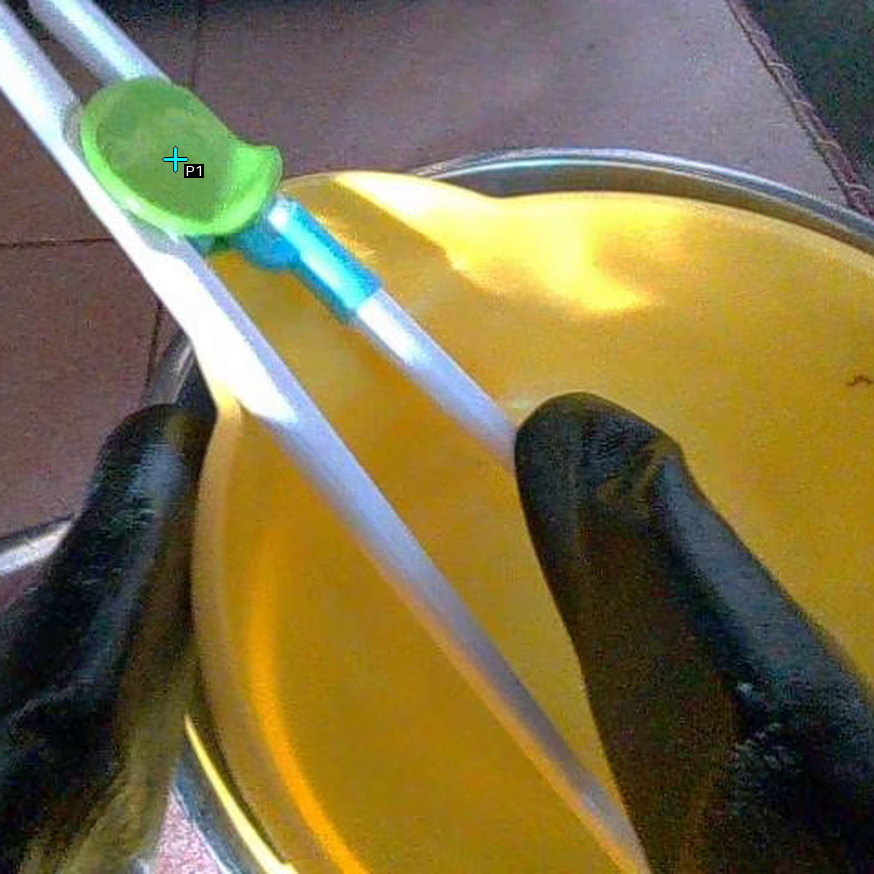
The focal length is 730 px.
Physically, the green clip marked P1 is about 3.0 cm in length.
